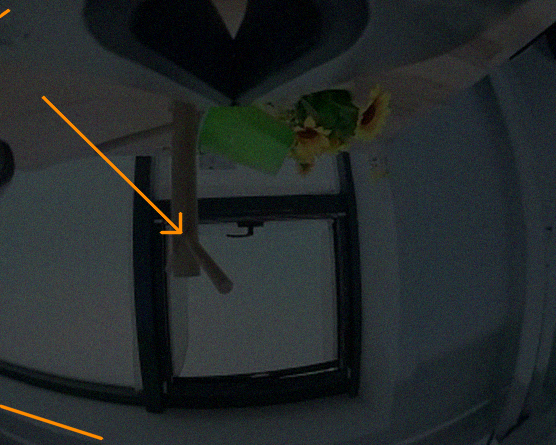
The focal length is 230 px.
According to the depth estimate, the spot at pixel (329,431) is 72.4 cm from the camera.
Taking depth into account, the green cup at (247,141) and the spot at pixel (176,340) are 101.6 cm apart.
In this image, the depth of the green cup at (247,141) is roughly 18.7 cm.
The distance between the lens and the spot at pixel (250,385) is 88.9 cm.
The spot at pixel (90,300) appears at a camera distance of 80.3 cm.
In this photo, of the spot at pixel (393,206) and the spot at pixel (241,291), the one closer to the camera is the spot at pixel (393,206).
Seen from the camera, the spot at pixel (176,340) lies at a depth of 89.9 cm.
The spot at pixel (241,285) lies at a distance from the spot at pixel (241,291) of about 2.8 cm.
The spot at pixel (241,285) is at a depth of 100.3 cm.
